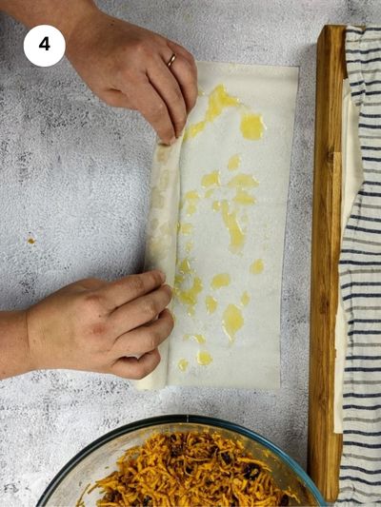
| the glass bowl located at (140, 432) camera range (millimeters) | 821 |
